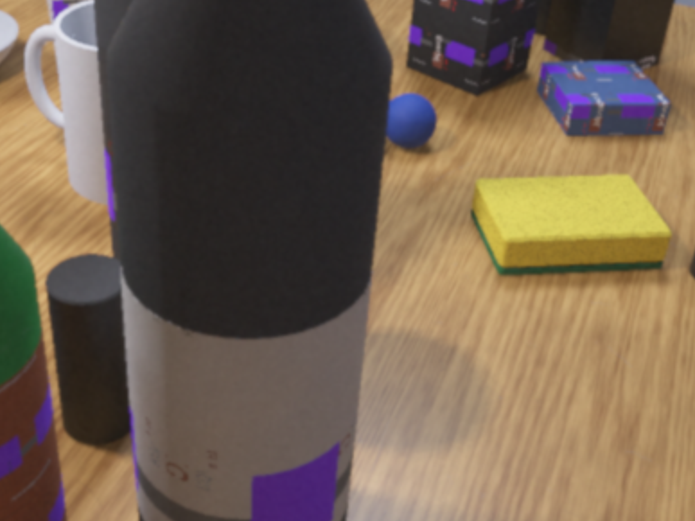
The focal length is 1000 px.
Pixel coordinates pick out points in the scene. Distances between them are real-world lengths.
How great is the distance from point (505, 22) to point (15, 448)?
564mm

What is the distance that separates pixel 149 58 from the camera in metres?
0.275

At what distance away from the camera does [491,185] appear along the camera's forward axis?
64.2cm

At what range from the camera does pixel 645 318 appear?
0.589 m

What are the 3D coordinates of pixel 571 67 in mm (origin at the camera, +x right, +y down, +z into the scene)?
(179, -154, 797)

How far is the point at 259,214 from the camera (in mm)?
288

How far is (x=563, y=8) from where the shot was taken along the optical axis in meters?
0.852

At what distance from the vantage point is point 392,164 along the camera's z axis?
0.710 metres

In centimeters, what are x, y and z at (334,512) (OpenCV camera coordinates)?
(-0.5, 9.8, 39.5)

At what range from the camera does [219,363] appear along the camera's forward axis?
322mm

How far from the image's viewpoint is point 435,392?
0.527m

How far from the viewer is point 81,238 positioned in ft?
2.012

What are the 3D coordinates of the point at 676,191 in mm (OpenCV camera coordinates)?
(230, -49, 707)
